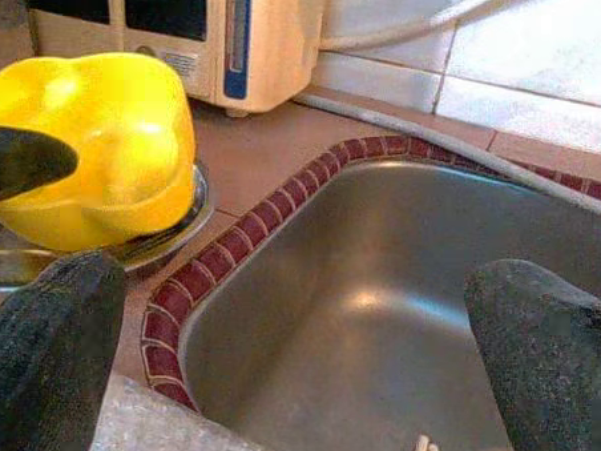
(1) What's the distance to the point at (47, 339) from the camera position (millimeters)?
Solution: 65 mm
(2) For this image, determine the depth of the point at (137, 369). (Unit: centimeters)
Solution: 20.1 cm
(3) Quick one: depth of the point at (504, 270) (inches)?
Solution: 3.8 in
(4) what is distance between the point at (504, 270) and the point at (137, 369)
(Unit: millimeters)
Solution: 152 mm
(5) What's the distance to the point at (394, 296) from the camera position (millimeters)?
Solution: 448 mm
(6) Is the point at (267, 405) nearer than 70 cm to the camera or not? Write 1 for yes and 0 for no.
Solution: 1
